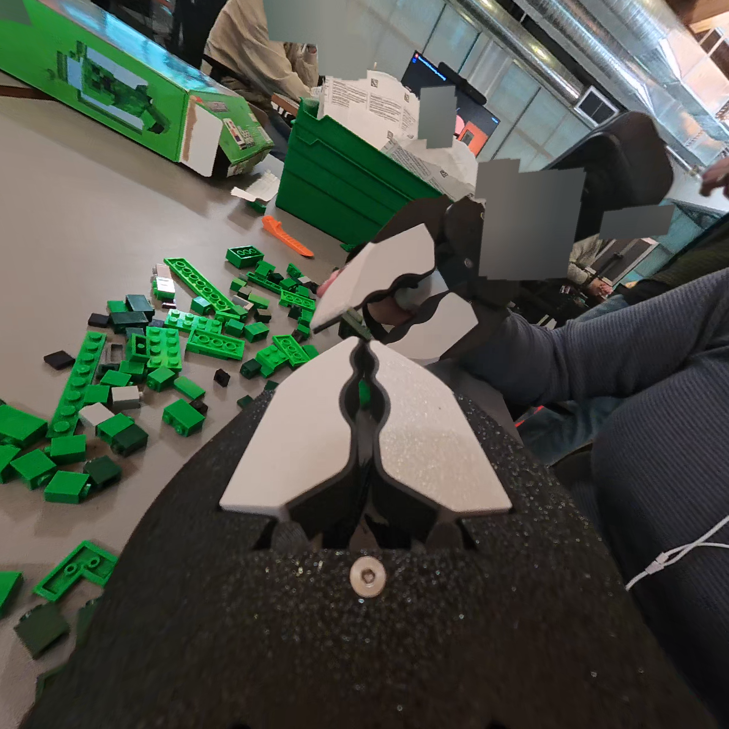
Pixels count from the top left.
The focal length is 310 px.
Give me the direct distance from the orange brick separator near 287,236 to the green box near 118,90.
Answer: 22.1 cm
Is the surface at 317,635 further away from the camera than the orange brick separator near 287,236? Return a boolean.
Answer: false
How far is it from the surface at 317,635 over to the surface at 214,98?
Answer: 53.5 cm
What's the camera's distance to the green box near 118,90?
Answer: 32.5 cm
Tell me the distance from the camera to the surface at 619,81.
Answer: 392.5 cm
